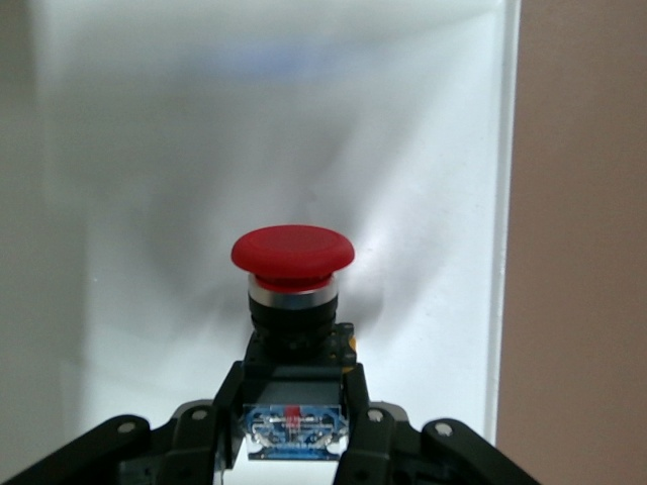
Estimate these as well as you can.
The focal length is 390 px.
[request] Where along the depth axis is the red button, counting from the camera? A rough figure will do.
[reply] 126 millimeters.
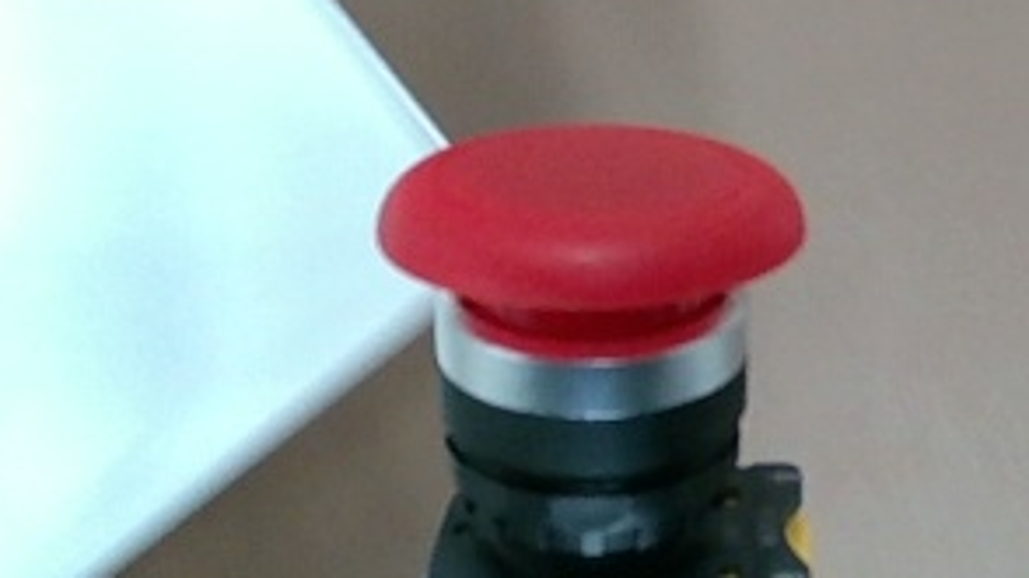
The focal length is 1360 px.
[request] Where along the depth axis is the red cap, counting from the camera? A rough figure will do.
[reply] 121 millimeters.
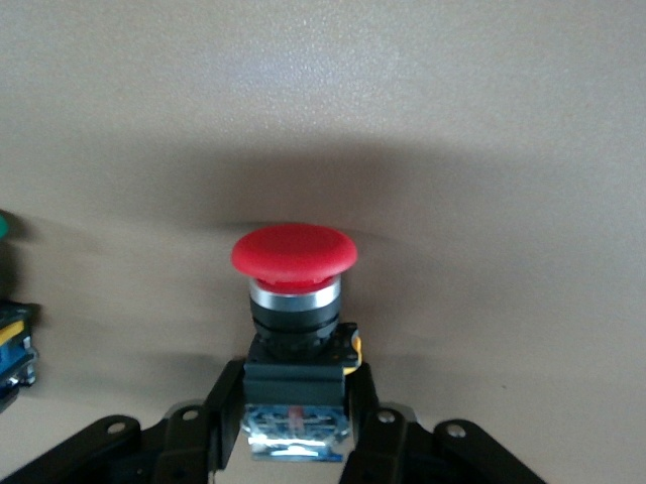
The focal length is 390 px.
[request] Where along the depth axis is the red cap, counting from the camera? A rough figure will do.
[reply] 116 millimeters.
